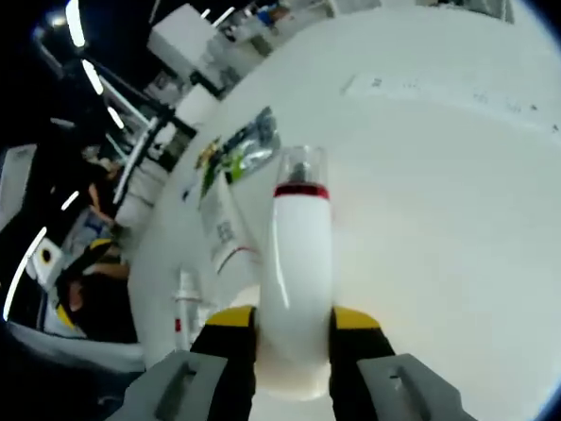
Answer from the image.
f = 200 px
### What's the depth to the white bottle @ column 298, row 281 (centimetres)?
9.3 cm.

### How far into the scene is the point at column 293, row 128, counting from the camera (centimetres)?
23.1 cm.

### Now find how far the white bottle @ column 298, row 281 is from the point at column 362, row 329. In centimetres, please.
3.9 cm.

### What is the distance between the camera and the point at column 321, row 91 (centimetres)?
23.8 cm.

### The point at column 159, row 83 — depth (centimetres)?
300.8 cm.

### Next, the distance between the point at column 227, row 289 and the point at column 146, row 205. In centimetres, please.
187.0 cm.

